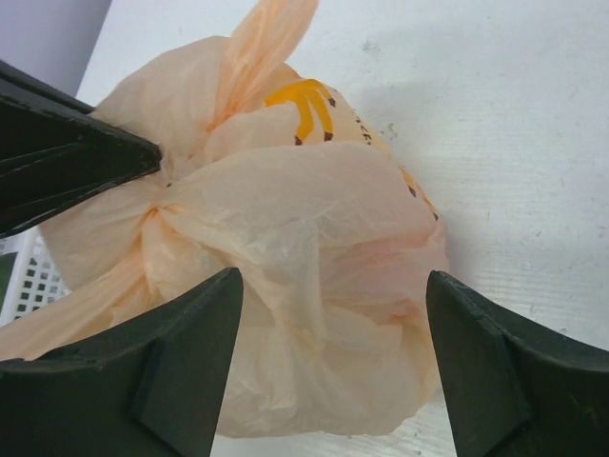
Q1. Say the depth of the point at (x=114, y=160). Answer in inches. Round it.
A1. Approximately 8 in

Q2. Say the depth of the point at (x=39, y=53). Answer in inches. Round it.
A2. Approximately 26 in

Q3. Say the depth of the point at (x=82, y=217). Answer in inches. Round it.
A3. Approximately 8 in

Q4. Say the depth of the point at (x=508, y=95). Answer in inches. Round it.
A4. Approximately 12 in

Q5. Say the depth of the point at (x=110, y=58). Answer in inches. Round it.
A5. Approximately 25 in

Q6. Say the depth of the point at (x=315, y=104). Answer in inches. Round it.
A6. Approximately 9 in

